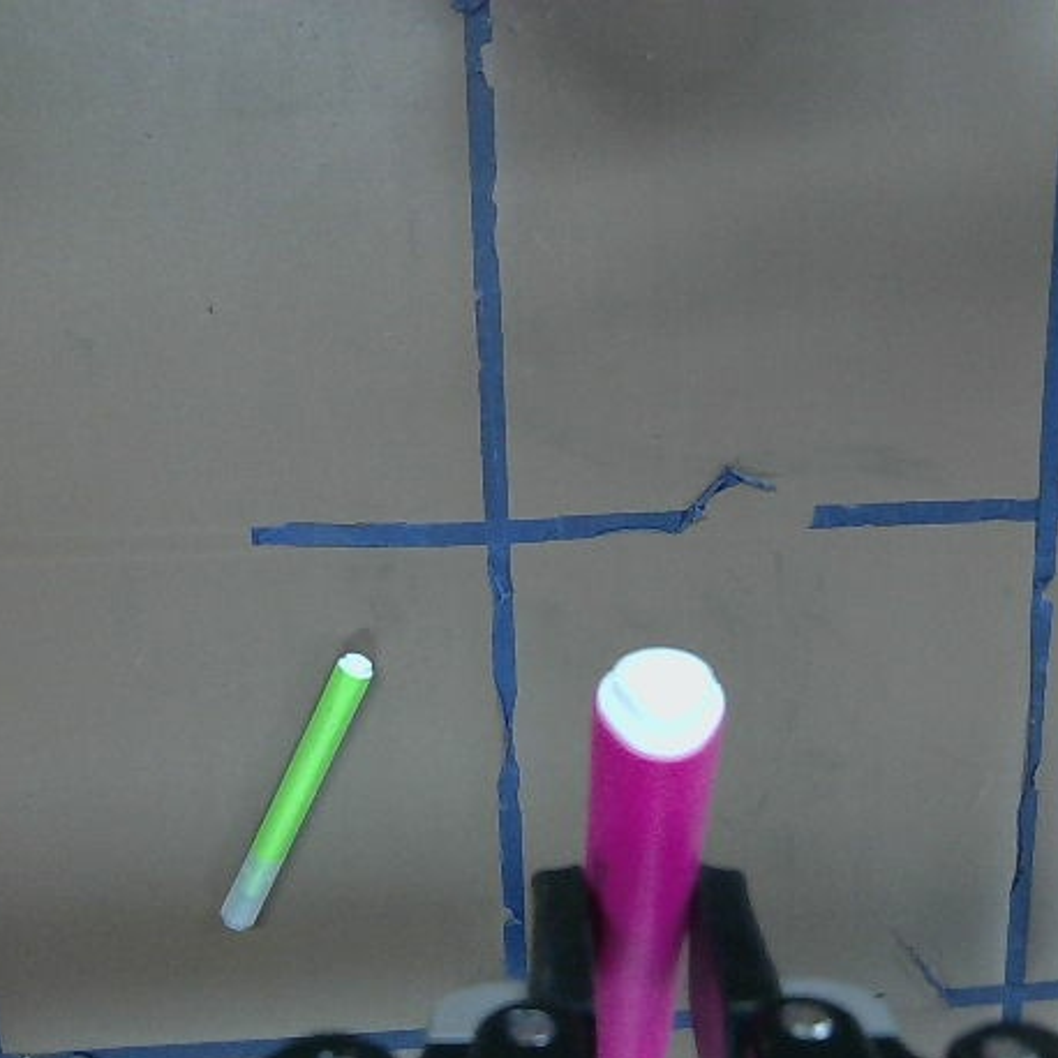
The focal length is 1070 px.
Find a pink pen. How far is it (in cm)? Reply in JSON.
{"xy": [659, 705], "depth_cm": 12.7}
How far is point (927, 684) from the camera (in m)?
0.478
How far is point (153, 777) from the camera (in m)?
0.460
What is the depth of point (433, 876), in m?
0.479
